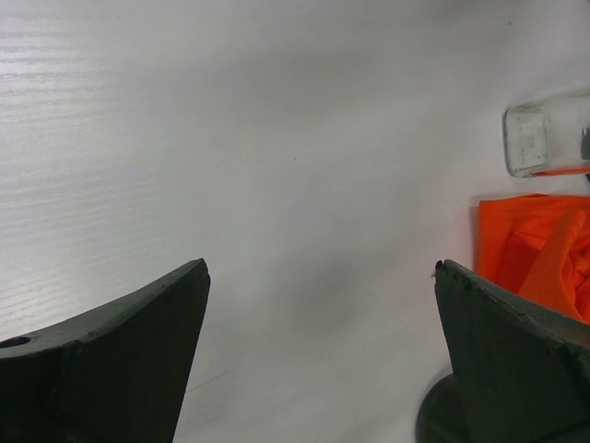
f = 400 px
Q: Tell me the distance from the camera to pixel (367, 332). (in centimeters) Leave out the unit.
A: 24.0
Q: Tell me the distance from the camera to pixel (393, 189). (in centimeters) Leave out the unit.
A: 24.5
Q: Tell me the distance from the camera to pixel (470, 408). (in centimeters) Leave out the unit.
A: 10.9
Q: Tell me the distance from the camera to pixel (172, 291). (in centimeters) Leave out the unit.
A: 11.7
